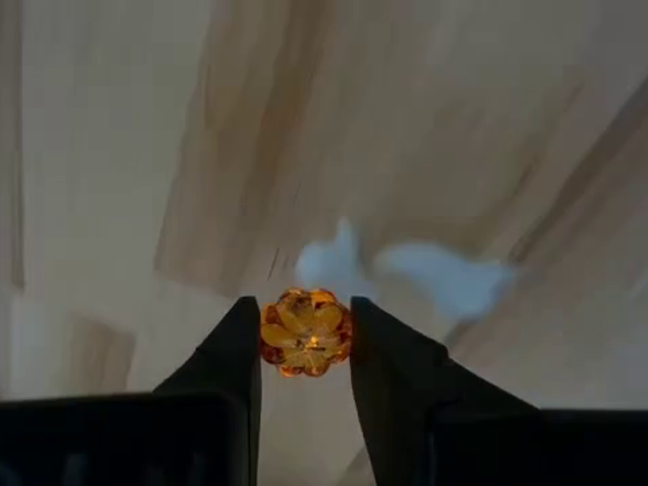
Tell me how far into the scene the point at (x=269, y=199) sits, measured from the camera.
11.6cm
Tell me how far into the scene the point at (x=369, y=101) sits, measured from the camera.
10.3cm
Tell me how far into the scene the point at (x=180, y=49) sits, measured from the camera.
9.9cm
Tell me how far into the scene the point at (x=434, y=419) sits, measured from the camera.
6.6cm
